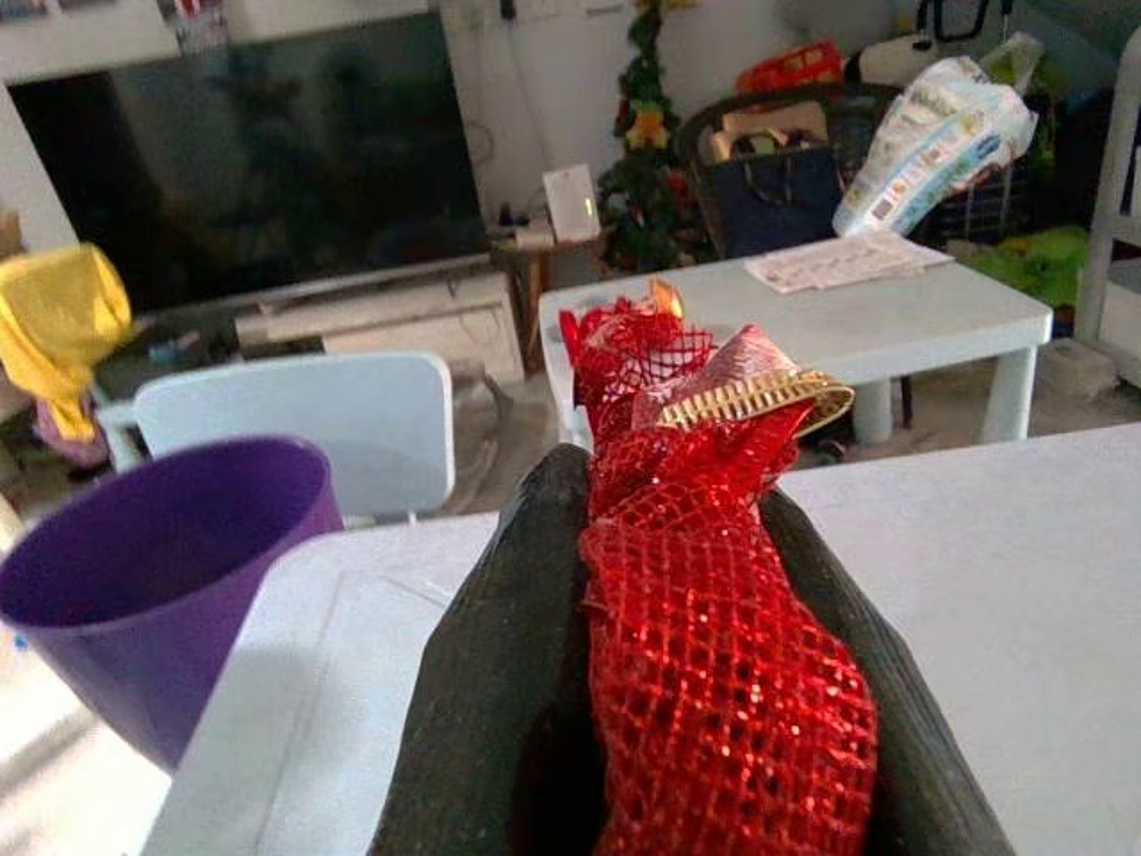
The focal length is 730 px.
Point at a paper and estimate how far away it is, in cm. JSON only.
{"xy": [865, 257], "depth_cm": 126.7}
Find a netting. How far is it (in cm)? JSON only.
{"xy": [703, 605], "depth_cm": 5.8}
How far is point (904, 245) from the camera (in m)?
1.289
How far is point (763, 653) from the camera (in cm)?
5.7
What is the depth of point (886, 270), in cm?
120.0
